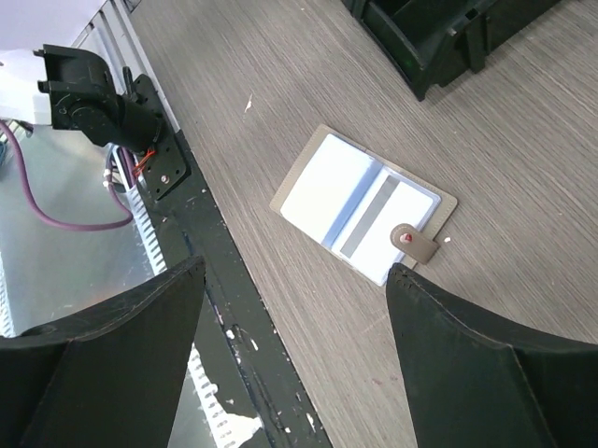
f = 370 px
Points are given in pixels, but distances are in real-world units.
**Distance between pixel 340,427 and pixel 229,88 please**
~401 millimetres

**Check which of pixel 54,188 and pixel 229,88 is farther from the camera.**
pixel 54,188

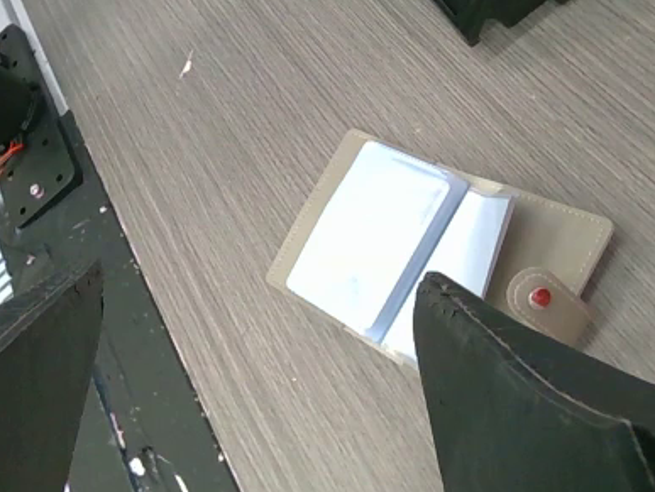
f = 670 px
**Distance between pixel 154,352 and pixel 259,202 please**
~114 millimetres

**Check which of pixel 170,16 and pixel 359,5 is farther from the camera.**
pixel 170,16

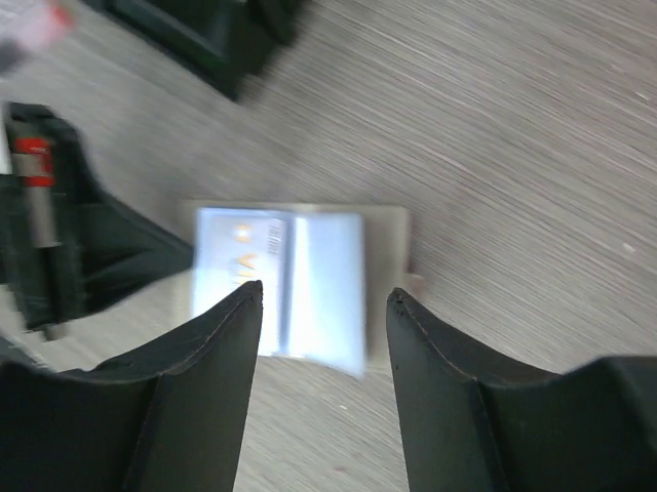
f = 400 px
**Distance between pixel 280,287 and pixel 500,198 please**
~149 millimetres

